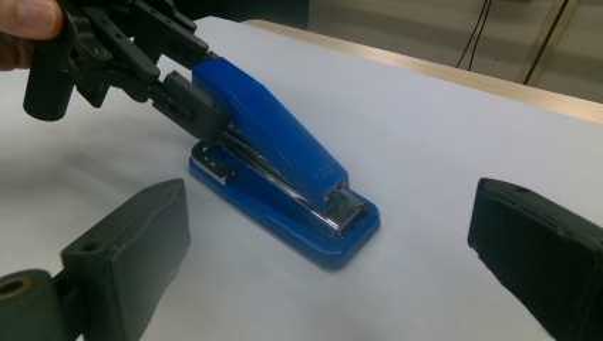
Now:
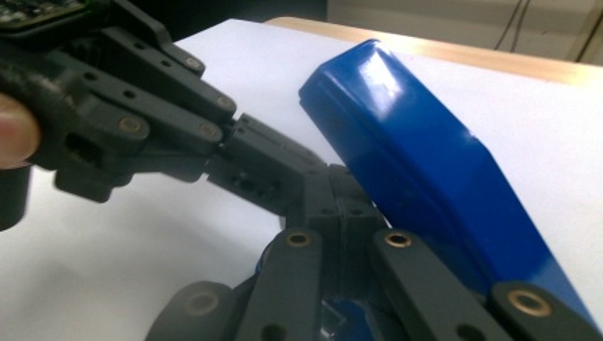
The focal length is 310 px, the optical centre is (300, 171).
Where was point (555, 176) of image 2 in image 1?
[403, 127]
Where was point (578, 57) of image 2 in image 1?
[525, 81]
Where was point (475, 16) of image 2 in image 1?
[440, 39]
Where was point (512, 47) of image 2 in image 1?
[469, 67]
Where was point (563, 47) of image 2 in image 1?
[513, 72]
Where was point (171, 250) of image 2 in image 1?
[143, 153]
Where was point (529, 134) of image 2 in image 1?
[401, 105]
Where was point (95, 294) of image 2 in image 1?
[91, 172]
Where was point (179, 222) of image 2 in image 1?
[151, 140]
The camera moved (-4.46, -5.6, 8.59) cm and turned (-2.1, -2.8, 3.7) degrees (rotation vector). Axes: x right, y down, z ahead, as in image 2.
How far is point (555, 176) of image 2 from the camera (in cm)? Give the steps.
In image 1: (403, 127)
Lens distortion: small
With the camera's turn undone = (403, 127) rotated by (2.1, 2.8, -3.7) degrees = (417, 107)
Parallax in x = 417 - 555 = -138 px
Pixels from centre = 417 - 300 = 117 px
Depth = (focal length · move right - pixels from centre · move ahead) / parallax = (310 · (-4.46) - 117 · 8.59) / (-138) = (-1382.6 - 1005.03) / (-138) = -2387.63 / (-138) = 17.3 cm
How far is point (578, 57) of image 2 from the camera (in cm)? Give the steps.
In image 1: (525, 81)
Lens distortion: small
With the camera's turn undone = (525, 81) rotated by (2.1, 2.8, -3.7) degrees = (545, 49)
Parallax in x = 545 - 578 = -33 px
Pixels from centre = 545 - 300 = 245 px
Depth = (focal length · move right - pixels from centre · move ahead) / parallax = (310 · (-4.46) - 245 · 8.59) / (-33) = (-1382.6 - 2104.55) / (-33) = -3487.15 / (-33) = 105.7 cm
